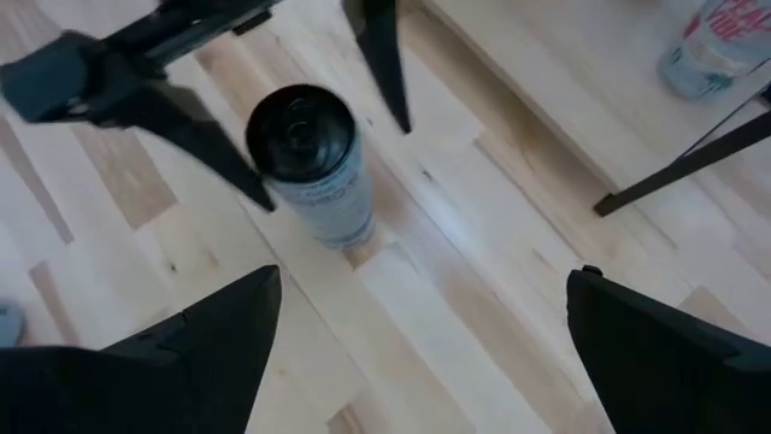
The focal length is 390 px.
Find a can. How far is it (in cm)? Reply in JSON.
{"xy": [304, 144], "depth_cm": 19.0}
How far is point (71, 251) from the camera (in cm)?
33.5
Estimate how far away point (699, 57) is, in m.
0.28
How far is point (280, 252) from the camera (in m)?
0.33
